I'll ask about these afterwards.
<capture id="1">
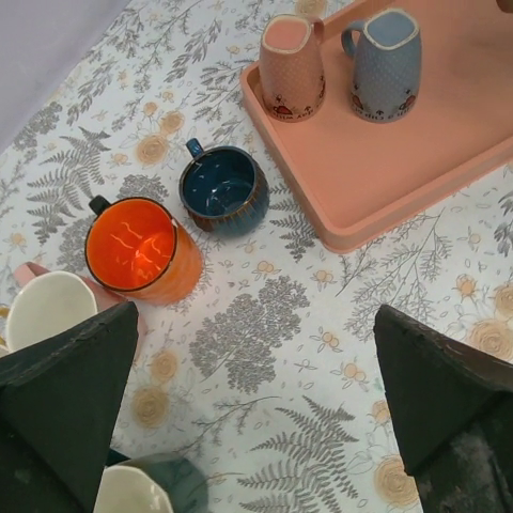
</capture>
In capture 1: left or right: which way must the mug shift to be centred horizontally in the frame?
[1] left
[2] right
1
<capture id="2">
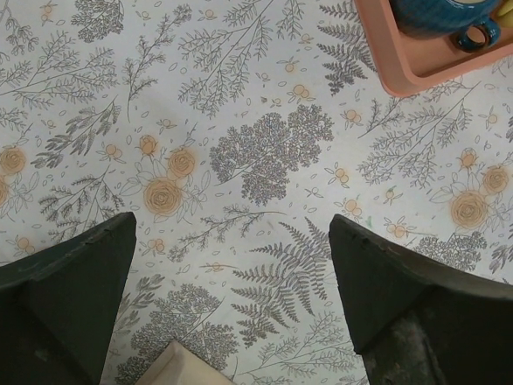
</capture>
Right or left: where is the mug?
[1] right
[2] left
1
